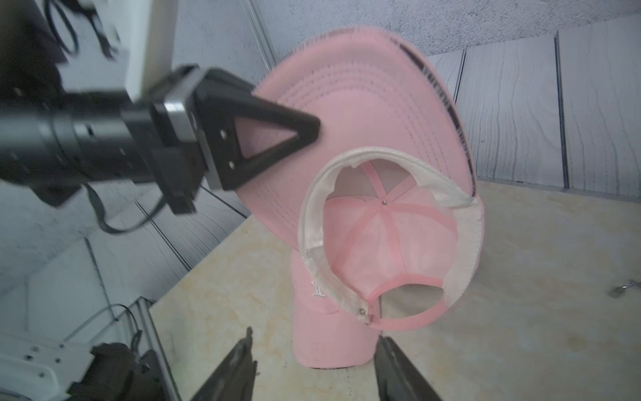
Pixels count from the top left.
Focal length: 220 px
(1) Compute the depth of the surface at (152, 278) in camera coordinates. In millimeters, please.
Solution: 632 mm
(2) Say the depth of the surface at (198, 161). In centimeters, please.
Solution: 14 cm
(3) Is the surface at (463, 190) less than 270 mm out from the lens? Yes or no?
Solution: yes
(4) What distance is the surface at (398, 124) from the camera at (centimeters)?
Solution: 15 cm
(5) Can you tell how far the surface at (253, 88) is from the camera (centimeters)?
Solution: 15 cm
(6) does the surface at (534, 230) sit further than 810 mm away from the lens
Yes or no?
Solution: no
